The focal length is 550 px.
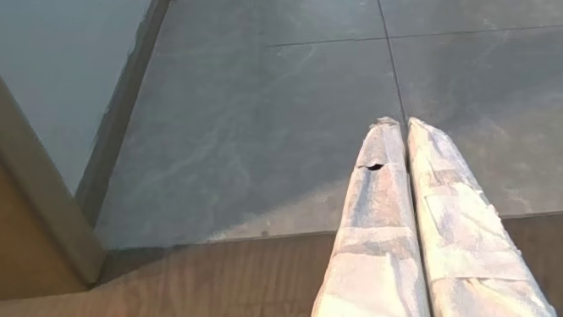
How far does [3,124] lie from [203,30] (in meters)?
0.853

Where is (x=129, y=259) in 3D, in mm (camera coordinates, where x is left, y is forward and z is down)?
(253, 975, 171)

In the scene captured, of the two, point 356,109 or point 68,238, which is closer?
point 68,238

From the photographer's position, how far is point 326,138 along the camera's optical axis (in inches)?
44.93

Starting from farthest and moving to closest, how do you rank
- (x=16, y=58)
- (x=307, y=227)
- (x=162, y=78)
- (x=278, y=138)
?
(x=162, y=78) → (x=278, y=138) → (x=307, y=227) → (x=16, y=58)

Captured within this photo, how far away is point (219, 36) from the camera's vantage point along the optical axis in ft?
4.871

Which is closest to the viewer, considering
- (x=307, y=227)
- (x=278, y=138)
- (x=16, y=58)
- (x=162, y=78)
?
(x=16, y=58)

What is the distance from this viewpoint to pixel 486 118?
113.0 cm

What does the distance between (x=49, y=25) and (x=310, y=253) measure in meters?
0.562

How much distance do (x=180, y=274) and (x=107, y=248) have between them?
0.480 feet

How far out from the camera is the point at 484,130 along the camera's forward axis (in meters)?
1.104

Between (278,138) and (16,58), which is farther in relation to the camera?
(278,138)

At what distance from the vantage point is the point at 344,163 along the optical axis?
42.63 inches

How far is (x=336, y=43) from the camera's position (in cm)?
139.8

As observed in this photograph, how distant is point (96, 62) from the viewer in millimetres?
1128

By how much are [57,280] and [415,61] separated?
34.73 inches

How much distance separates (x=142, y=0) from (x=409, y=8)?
2.280 ft

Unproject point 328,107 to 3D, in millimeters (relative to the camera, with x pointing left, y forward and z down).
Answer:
(-107, 1216, -112)

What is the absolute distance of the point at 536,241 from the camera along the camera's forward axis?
2.913ft

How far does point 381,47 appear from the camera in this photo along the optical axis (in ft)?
4.494

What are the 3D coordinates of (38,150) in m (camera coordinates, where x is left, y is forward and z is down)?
(0.326, 0.804, -0.010)

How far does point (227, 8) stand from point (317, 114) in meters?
0.563

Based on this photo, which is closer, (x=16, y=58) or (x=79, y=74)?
(x=16, y=58)
